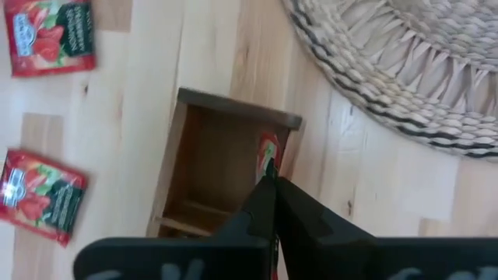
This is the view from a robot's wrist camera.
### Before approaching the red paper tea packet at pixel (42, 187), how far must I move horizontally and vertically to be lined up?
Left 18.1 cm, down 5.2 cm.

### How much more must the gripper move forward for its fingers to be level with the red paper tea packet at pixel (42, 187)?
8.5 cm.

